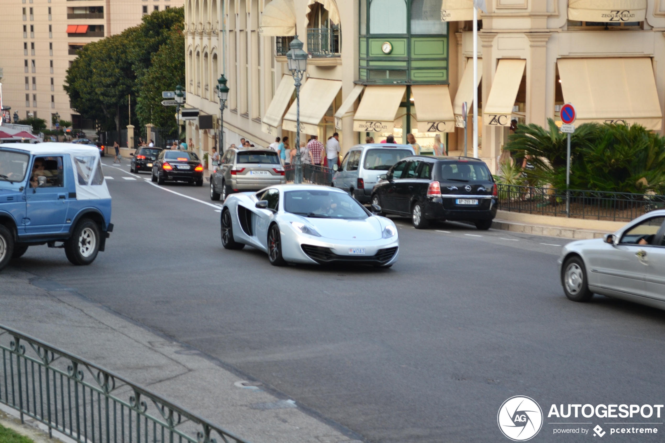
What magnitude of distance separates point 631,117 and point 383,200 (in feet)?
36.2

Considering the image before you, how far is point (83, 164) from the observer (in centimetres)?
1393

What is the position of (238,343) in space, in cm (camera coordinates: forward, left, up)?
(895, 94, -122)

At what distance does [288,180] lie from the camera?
120ft

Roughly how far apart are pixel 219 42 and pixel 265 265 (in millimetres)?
50794

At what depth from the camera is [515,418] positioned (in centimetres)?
661

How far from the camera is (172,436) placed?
473 centimetres

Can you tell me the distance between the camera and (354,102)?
3662cm

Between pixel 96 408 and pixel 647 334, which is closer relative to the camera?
pixel 96 408

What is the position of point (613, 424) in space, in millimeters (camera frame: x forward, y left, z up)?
(6508, -2045, -1477)

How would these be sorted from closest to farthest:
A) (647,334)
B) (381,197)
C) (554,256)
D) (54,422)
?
1. (54,422)
2. (647,334)
3. (554,256)
4. (381,197)

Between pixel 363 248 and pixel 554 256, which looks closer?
pixel 363 248

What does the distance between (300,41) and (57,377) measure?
27.3 meters

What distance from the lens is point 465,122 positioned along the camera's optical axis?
90.5 feet

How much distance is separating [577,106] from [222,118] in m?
28.4

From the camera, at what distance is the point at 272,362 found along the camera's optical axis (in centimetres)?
823

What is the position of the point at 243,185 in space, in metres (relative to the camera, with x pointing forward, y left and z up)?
(29.48, 2.94, 1.20)

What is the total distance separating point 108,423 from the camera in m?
5.44

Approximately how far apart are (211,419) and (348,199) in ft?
28.4

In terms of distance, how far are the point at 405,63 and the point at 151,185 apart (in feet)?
43.3

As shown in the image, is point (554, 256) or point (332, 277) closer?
point (332, 277)

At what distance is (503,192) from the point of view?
23.7 m

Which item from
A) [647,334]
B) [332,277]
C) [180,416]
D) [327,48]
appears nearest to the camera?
[180,416]
